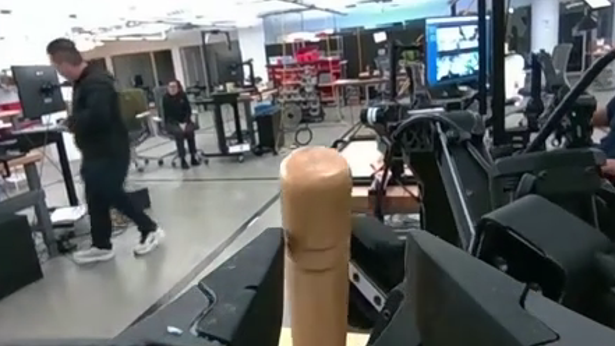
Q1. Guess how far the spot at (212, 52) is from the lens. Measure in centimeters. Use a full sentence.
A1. Looking through the camera, the spot at (212, 52) is about 545.2 centimeters away.

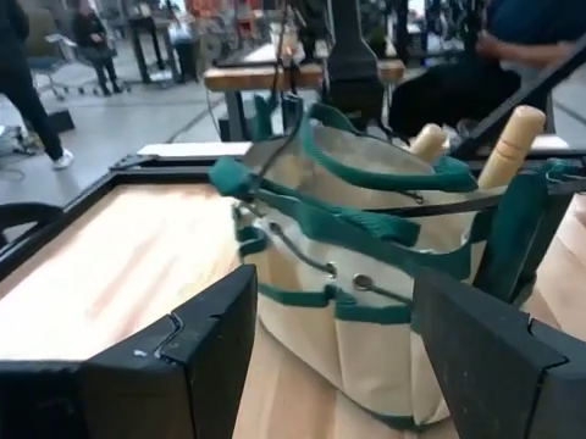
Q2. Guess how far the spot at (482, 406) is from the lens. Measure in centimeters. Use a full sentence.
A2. Looking through the camera, the spot at (482, 406) is about 7.2 centimeters away.

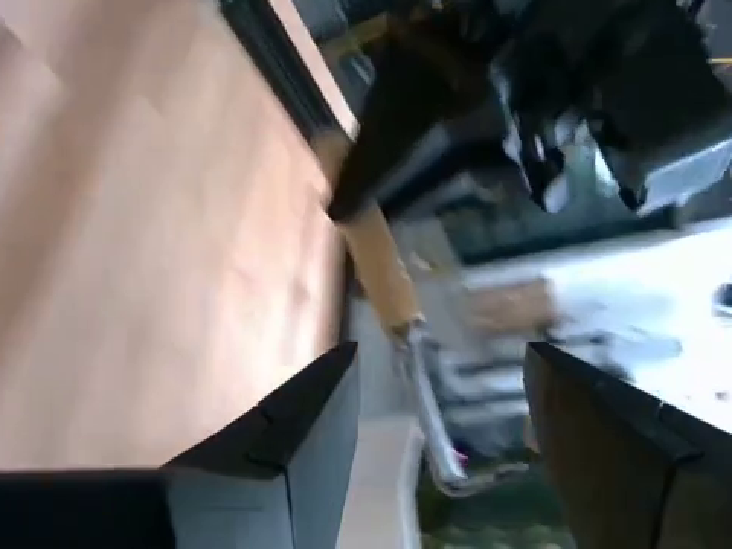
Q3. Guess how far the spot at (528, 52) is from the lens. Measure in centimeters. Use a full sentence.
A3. Looking through the camera, the spot at (528, 52) is about 16.8 centimeters away.

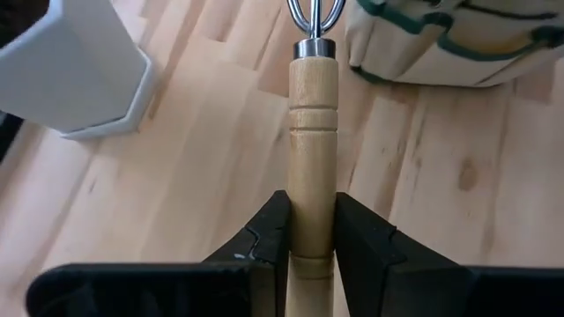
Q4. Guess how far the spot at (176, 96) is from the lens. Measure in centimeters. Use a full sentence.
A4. Looking through the camera, the spot at (176, 96) is about 31.8 centimeters away.

